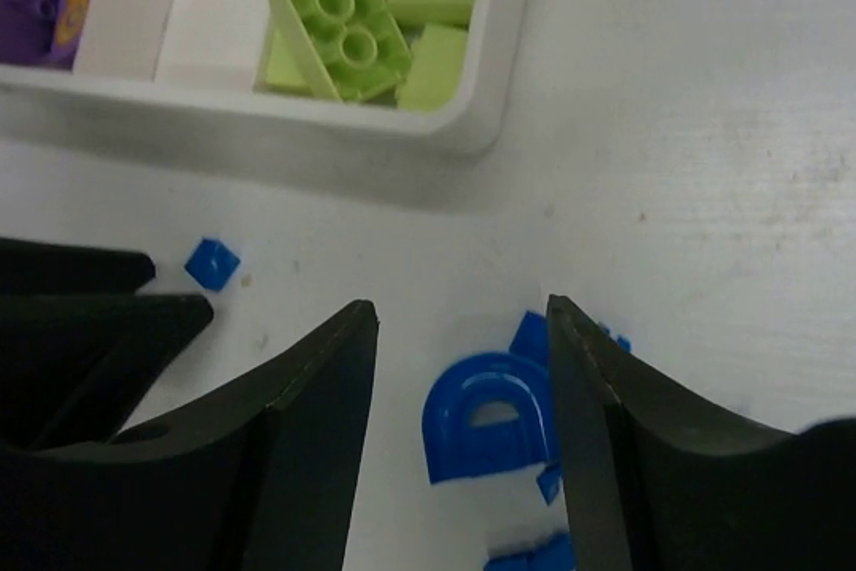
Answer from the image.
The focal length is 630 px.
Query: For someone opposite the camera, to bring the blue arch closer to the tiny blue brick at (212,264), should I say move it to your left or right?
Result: Right
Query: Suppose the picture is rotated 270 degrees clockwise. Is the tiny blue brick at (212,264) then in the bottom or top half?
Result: Bottom
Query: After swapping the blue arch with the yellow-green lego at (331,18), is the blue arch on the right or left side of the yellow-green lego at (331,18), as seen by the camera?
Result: Left
